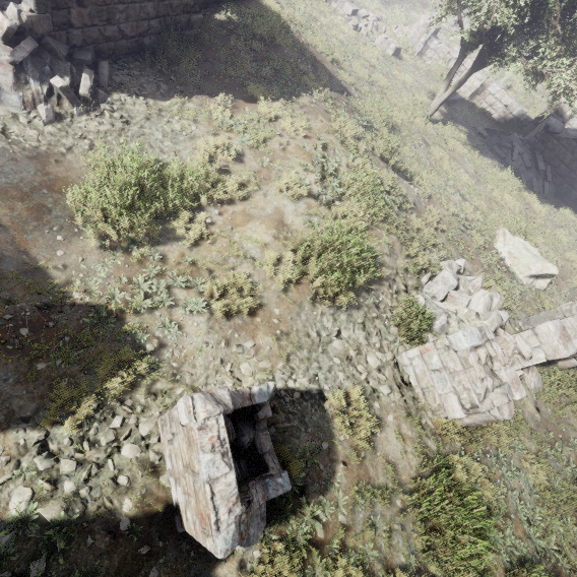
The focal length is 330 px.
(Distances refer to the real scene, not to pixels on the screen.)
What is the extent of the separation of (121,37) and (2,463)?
9.89m

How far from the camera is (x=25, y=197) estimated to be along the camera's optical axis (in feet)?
18.1

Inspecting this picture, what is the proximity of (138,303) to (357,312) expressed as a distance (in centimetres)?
415

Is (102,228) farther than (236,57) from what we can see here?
No

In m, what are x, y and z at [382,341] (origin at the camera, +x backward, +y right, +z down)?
(-6.70, 1.90, 1.10)

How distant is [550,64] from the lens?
38.8 ft

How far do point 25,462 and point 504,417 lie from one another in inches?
273

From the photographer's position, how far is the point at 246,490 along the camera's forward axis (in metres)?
3.49

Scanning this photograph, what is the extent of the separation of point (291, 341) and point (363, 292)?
2.06 meters

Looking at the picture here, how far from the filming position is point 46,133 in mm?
6415

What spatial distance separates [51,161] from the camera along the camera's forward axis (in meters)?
6.12

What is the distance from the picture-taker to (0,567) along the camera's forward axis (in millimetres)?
3041

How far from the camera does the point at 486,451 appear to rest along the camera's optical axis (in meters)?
6.33

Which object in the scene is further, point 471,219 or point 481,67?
point 481,67

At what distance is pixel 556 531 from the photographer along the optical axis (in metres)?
5.84

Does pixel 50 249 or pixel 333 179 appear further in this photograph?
pixel 333 179

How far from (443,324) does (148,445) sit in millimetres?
6163

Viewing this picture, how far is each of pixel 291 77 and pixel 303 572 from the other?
1216 cm

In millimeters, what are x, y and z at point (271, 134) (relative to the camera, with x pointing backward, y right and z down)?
(-8728, -468, -4086)

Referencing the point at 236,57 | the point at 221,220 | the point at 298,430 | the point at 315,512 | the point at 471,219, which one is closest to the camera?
the point at 315,512

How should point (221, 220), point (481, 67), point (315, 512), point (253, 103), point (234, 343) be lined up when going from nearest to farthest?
1. point (315, 512)
2. point (234, 343)
3. point (221, 220)
4. point (253, 103)
5. point (481, 67)

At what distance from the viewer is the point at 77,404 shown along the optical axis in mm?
4131

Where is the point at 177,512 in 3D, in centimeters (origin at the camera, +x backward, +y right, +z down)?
(-374, -132, 266)
